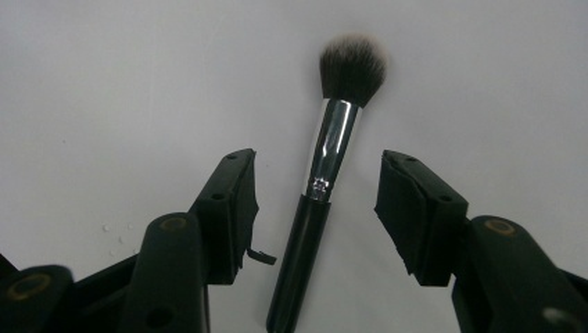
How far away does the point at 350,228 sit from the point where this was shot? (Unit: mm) about 167 millimetres
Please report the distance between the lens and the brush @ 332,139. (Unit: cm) about 14.9 centimetres
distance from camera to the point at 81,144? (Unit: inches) about 6.8 inches
